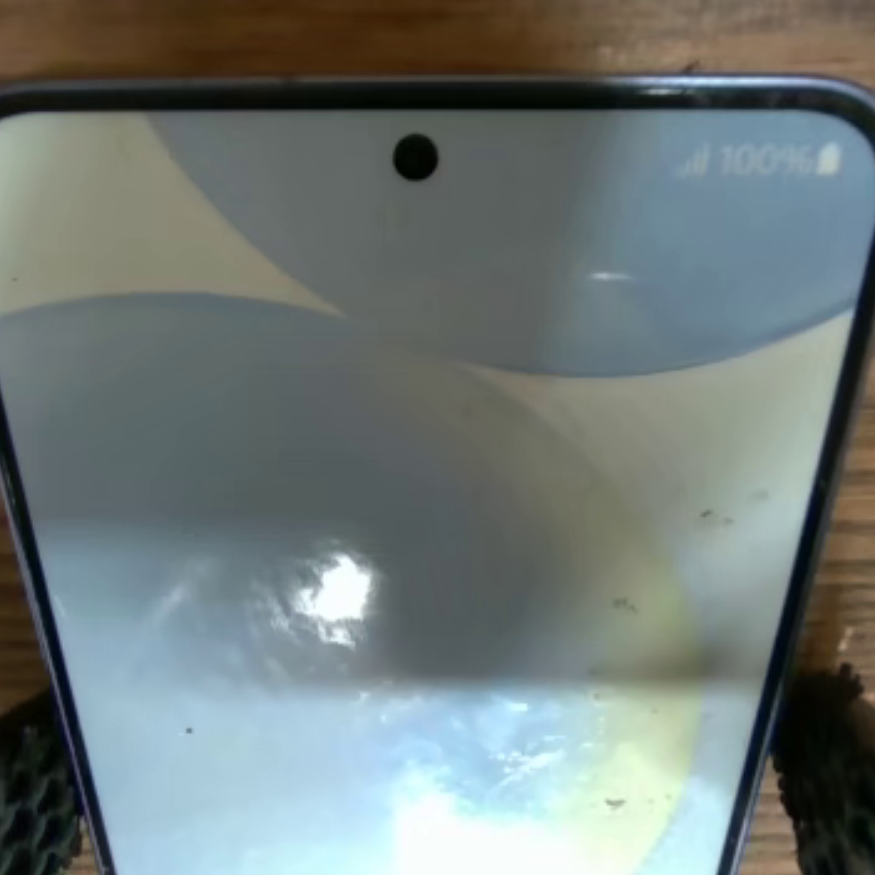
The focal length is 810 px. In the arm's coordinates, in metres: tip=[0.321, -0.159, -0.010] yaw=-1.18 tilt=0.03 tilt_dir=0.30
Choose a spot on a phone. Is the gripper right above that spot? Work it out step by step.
Phone: pixel (408, 448)
Spot straight below the gripper: (402, 734)
Error right in the picture ≈ 0.001 m
Error up in the picture ≈ 0.041 m
Picture right, in the arm's axes = (cos(yaw), sin(yaw)) = (cos(-1.18), sin(-1.18)) = (0.381, -0.925)
Picture up, in the arm's axes = (-sin(yaw), cos(yaw)) = (0.925, 0.381)
Move = error right × picture right + error up × picture up = 0.001 × (0.381, -0.925) + 0.041 × (0.925, 0.381) = (0.038, 0.015) m
New position = tip + move = (0.321, -0.159) + (0.038, 0.015) = (0.359, -0.144) m
Distance to move = √(0.038² + 0.015²) = 0.041 m
Lined up (within 0.02 m)? 0.041 ≥ 0.02, so no
